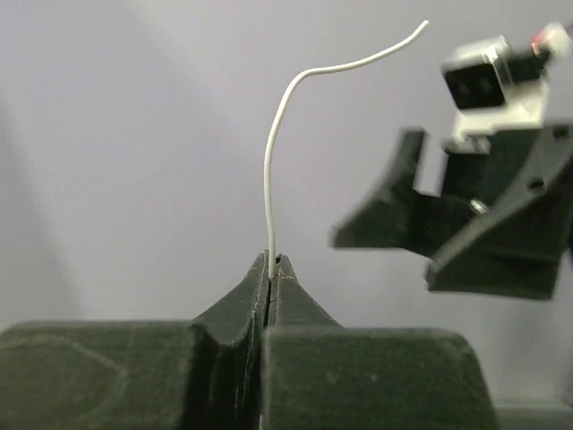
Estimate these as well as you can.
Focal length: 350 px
### Distance from camera: which is greater, the spot at pixel (191, 19) or the spot at pixel (516, 76)?
A. the spot at pixel (191, 19)
B. the spot at pixel (516, 76)
A

### How much extra distance from the camera does the spot at pixel (370, 292) have compared with the spot at pixel (312, 48)?
A. 0.267 meters
B. 0.066 meters
C. 0.133 meters
D. 0.033 meters
C

### how far the spot at pixel (312, 48) from the spot at pixel (516, 76)
A. 0.203 meters
B. 0.111 meters
C. 0.372 meters
C

### does the spot at pixel (78, 168) exceed 0.5 meters in distance from the camera
A. Yes
B. No
A

